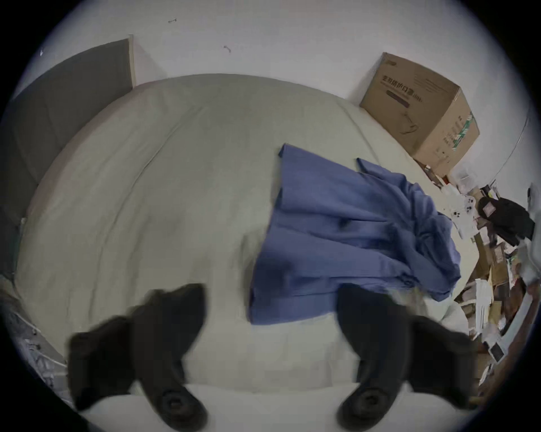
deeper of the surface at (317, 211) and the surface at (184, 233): the surface at (317, 211)
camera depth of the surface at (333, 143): 34cm
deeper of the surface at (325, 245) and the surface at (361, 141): the surface at (361, 141)
